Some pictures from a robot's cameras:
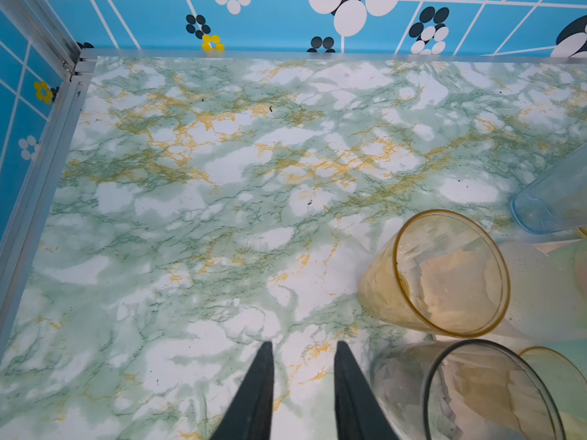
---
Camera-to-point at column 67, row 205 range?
32.8 cm
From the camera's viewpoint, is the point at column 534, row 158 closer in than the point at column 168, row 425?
Nope
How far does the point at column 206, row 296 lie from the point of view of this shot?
30.2 cm
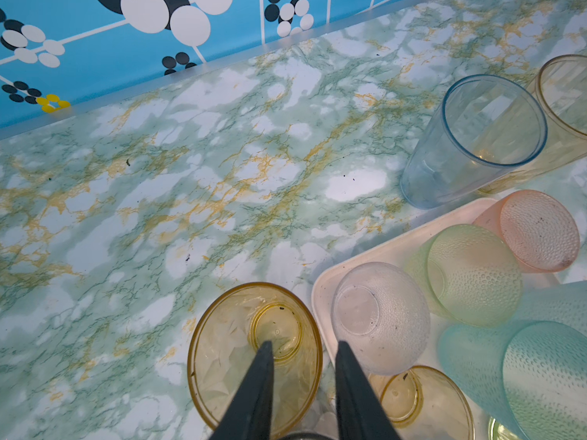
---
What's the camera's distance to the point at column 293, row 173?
34.8 cm
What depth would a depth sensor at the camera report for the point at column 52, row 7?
30.9 cm
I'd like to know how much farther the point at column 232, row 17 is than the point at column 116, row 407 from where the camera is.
9.6 cm
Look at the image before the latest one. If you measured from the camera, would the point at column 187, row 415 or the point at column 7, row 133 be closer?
The point at column 187, row 415
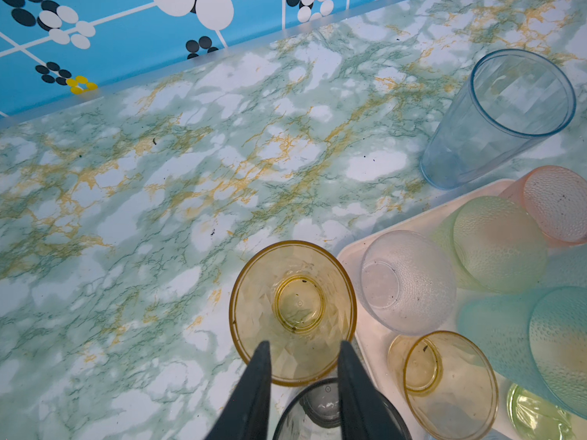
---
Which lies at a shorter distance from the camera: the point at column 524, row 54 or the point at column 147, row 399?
The point at column 524, row 54
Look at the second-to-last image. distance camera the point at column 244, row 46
42.9 cm
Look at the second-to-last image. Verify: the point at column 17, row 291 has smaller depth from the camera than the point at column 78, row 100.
Yep
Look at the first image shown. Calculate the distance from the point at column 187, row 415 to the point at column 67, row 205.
26.8 cm
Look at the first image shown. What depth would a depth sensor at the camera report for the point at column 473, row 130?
39.8 cm
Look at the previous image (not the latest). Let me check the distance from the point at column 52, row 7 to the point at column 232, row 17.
21.6 cm
